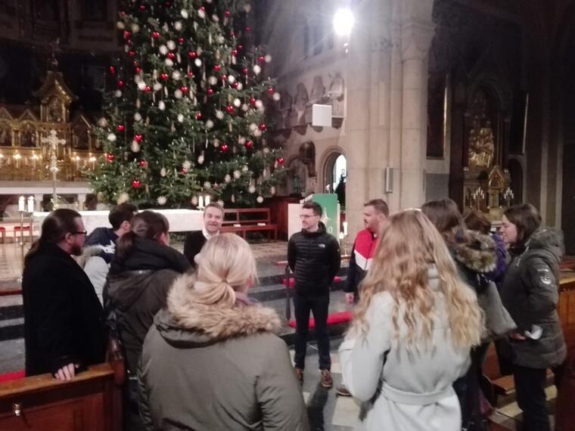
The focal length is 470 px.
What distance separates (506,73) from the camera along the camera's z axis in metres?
13.1

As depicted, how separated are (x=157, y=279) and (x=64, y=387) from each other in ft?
2.38

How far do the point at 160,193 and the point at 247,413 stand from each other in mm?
9249

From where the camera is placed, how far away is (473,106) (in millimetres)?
12352

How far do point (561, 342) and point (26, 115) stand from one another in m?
14.1

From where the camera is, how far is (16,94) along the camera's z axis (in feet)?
45.7

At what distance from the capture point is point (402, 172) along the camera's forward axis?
997 centimetres

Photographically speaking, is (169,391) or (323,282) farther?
(323,282)

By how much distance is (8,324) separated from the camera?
5.45 metres

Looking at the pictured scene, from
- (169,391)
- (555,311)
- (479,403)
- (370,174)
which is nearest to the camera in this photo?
(169,391)

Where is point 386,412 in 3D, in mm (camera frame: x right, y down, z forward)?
(368, 730, 1752)

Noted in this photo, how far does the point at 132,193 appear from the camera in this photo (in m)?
10.2

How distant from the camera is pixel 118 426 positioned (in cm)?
259

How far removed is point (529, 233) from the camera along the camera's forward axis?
2.89m

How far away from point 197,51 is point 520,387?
965 cm

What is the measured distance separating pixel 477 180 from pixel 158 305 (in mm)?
11284

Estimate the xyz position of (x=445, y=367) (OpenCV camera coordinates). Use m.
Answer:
(0.57, 0.55, 1.72)

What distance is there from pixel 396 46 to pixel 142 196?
624 centimetres

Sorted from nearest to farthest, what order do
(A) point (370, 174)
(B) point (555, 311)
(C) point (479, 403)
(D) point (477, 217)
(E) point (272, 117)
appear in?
(C) point (479, 403)
(B) point (555, 311)
(D) point (477, 217)
(A) point (370, 174)
(E) point (272, 117)

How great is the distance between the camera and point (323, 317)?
14.1ft

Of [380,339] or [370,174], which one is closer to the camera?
[380,339]

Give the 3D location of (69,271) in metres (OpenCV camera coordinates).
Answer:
(-1.13, 0.29, 2.46)

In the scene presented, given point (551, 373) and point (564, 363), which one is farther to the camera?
point (551, 373)
